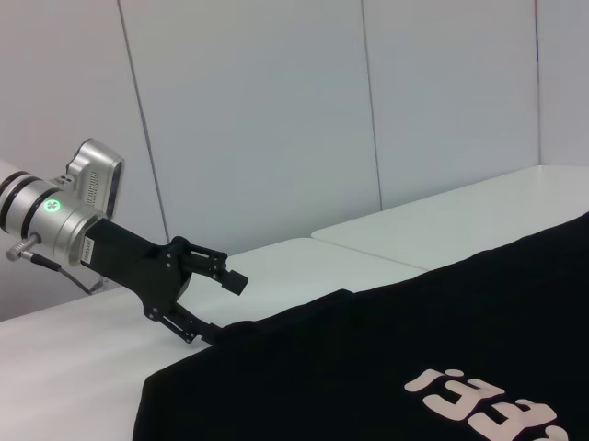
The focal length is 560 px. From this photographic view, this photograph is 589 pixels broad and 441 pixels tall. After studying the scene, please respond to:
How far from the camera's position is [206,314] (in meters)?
0.62

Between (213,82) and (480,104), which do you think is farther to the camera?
(480,104)

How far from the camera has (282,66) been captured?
0.88 metres

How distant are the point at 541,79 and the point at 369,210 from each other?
1.461 feet

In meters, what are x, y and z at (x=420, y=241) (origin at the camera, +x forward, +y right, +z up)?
(0.772, 0.166, -0.027)

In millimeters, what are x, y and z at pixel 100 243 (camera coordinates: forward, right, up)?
(506, -180, -19)

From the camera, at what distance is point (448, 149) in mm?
1058

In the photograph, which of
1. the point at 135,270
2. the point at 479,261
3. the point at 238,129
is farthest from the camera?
the point at 238,129

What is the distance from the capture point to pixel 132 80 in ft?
2.59

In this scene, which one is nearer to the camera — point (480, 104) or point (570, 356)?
point (570, 356)

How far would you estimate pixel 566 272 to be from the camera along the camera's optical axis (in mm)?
580

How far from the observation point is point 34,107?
738 millimetres

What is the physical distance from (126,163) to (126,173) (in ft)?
0.04

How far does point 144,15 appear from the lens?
0.78 meters

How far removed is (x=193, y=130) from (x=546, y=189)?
23.52 inches

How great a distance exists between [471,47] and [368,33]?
22.3cm

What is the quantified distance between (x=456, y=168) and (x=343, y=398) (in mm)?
762

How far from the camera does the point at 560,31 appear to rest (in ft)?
3.42

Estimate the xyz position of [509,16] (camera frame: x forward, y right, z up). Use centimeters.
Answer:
(105.8, 39.4, 38.7)

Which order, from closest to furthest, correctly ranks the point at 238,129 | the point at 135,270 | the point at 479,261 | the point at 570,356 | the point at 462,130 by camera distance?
1. the point at 570,356
2. the point at 135,270
3. the point at 479,261
4. the point at 238,129
5. the point at 462,130

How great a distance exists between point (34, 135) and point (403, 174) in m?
0.61

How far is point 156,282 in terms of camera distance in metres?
0.51

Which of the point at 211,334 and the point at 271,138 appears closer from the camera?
the point at 211,334
